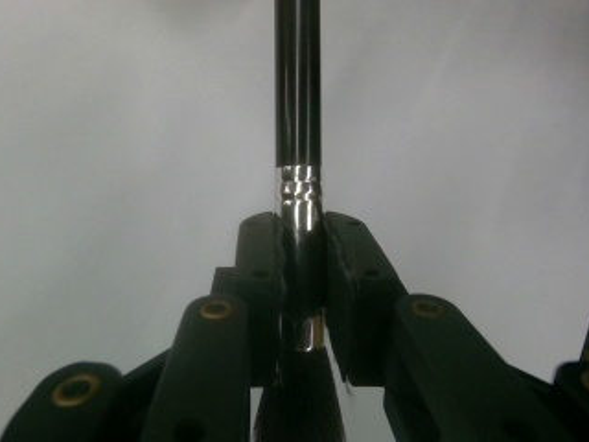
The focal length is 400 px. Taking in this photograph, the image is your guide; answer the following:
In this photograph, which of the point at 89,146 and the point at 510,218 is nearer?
the point at 89,146

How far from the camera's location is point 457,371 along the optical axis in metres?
0.057

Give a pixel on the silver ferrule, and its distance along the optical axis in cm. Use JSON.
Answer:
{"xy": [299, 190], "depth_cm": 8.4}

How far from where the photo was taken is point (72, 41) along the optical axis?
20.2 cm

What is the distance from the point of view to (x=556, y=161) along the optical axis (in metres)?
0.248

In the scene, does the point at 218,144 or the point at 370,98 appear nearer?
the point at 218,144

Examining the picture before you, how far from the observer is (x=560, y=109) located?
26.1 centimetres

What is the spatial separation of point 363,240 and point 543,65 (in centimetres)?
25.6

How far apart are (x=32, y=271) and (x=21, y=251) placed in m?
0.011

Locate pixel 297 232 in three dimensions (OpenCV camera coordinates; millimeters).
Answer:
(0, 3, 85)

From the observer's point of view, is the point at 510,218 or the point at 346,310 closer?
the point at 346,310

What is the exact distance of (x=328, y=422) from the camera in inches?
3.17

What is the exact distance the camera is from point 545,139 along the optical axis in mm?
251

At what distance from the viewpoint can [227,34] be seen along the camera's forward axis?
0.737 ft

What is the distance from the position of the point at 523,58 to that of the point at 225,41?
7.54 inches

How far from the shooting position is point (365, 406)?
0.179 m

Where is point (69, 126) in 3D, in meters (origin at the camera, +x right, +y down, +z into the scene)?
(-0.111, -0.047, 0.187)

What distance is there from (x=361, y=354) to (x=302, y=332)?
0.64 inches
